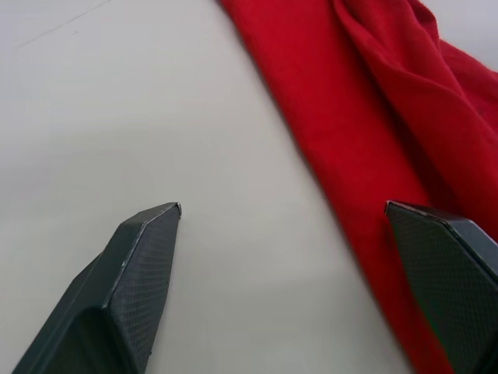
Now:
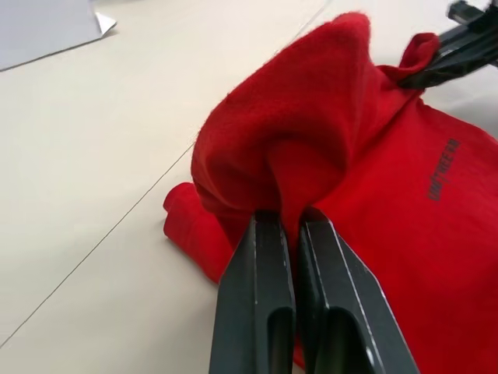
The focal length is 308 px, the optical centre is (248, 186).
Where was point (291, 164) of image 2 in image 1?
moved
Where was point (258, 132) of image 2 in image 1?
moved
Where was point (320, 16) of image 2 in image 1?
out of view
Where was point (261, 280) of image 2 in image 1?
on the gripper
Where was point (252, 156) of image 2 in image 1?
moved
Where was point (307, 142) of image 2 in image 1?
moved
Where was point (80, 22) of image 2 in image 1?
out of view
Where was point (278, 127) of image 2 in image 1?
moved
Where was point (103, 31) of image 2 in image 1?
out of view
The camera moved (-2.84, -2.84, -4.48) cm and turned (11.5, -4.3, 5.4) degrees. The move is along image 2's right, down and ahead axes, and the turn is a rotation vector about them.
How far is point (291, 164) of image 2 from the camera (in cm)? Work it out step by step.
Same point in image 1: it moved, so can't triangulate
Depth ≈ 7.2 cm
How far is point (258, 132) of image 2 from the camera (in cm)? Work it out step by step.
Same point in image 1: it moved, so can't triangulate
Depth ≈ 7.0 cm
